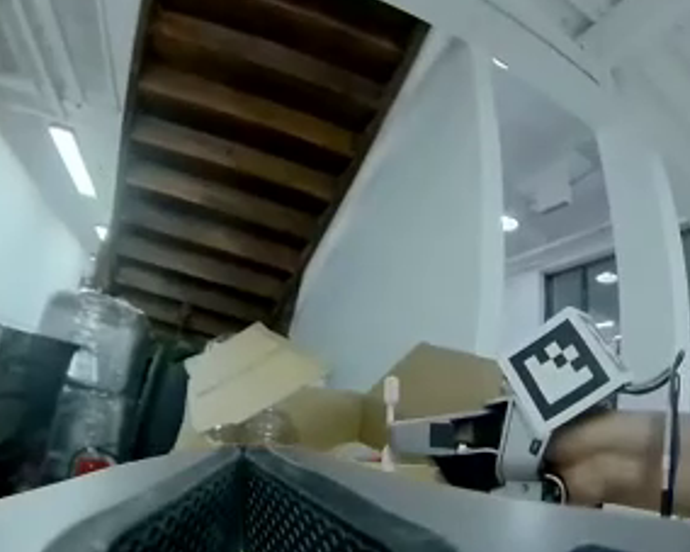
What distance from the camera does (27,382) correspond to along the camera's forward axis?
0.706 metres

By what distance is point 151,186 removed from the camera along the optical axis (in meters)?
1.805

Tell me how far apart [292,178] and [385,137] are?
60.2cm

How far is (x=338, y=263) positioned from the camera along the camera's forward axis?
7.296 ft

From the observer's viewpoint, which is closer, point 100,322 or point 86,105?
point 100,322

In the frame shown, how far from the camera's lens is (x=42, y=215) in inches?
118.96

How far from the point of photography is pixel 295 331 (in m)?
2.592

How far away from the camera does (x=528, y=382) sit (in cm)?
25.1

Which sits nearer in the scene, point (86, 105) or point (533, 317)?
point (86, 105)

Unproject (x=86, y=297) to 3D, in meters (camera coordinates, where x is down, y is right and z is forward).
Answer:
(0.110, -1.150, 1.376)

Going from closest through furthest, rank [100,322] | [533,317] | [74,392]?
[74,392]
[100,322]
[533,317]

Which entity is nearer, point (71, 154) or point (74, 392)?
point (74, 392)

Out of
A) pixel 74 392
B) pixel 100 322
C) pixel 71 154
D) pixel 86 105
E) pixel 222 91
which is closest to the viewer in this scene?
pixel 74 392

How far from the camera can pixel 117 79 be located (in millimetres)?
1711

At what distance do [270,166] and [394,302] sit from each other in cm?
98.4

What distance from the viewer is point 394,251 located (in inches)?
65.29

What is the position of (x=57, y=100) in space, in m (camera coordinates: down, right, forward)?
(-1.197, -1.841, 1.783)

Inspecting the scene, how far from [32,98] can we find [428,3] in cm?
253.3

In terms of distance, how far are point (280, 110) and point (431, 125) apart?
73.6cm

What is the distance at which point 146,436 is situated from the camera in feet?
6.352

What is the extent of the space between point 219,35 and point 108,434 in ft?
6.205

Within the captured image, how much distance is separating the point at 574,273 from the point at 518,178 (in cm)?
269.2

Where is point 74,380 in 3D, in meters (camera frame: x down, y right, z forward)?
(0.459, -1.097, 1.220)
